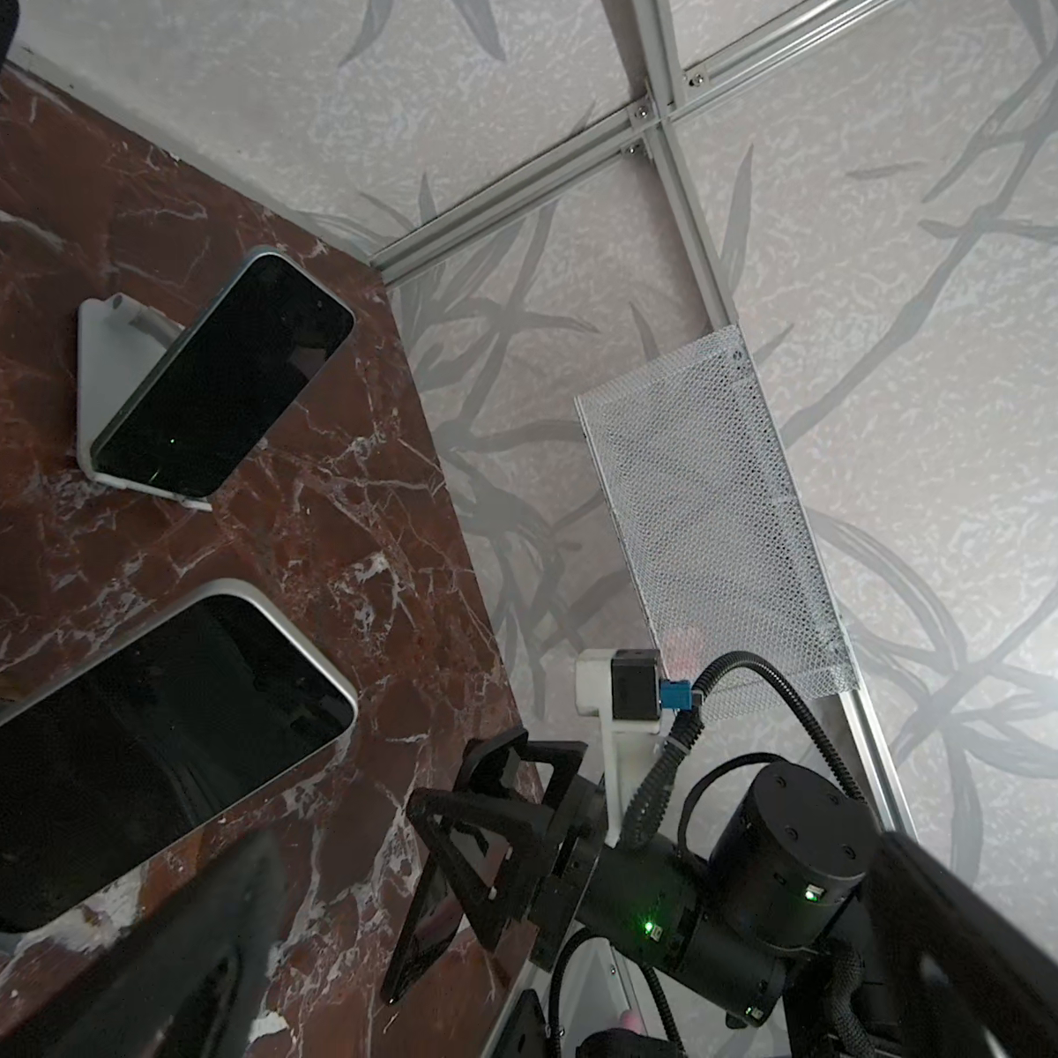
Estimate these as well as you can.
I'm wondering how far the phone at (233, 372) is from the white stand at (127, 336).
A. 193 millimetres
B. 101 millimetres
B.
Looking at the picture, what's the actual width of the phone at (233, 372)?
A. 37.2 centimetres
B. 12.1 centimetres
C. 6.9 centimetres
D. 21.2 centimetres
C.
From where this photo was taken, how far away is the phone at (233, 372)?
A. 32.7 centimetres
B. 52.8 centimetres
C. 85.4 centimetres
A.
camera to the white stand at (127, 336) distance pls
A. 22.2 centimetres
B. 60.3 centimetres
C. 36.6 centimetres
C.
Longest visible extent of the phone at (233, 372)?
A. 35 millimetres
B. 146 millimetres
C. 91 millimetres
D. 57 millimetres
B.
